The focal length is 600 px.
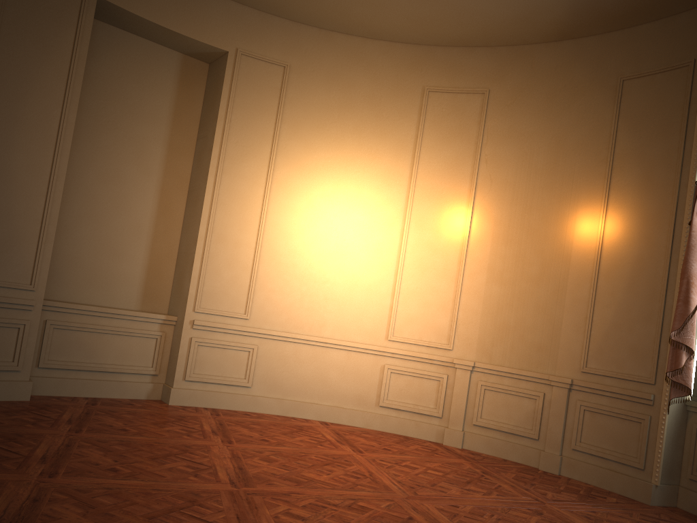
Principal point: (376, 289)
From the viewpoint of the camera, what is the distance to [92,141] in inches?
240

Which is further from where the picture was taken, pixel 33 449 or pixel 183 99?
pixel 183 99

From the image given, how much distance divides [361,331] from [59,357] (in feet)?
9.75

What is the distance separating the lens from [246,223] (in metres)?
6.45

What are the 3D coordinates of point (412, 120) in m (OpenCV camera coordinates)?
(0.40, -1.86, 6.67)

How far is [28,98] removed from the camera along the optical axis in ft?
16.9

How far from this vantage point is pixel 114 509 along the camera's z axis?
3.09 metres

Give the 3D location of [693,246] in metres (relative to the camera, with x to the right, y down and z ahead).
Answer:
(2.56, -0.35, 4.87)

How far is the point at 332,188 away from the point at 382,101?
113cm

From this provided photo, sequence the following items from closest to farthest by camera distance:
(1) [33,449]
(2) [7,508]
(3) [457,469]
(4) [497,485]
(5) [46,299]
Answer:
(2) [7,508], (1) [33,449], (4) [497,485], (3) [457,469], (5) [46,299]

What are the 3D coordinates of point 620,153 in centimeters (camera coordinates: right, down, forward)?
(227, -127, 563)

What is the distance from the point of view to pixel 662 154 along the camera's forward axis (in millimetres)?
5315

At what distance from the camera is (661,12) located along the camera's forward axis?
542 cm

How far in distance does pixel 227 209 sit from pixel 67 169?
5.14 feet

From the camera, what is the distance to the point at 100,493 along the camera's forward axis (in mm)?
3291

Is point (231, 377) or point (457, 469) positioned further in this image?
point (231, 377)

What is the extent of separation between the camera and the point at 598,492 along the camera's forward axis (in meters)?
5.11

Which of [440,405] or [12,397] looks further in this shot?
[440,405]

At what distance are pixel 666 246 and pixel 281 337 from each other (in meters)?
3.85

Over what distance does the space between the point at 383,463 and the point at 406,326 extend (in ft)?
6.09

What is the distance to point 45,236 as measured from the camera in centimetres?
535

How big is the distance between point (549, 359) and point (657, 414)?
111cm

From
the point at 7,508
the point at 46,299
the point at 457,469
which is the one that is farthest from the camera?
the point at 46,299
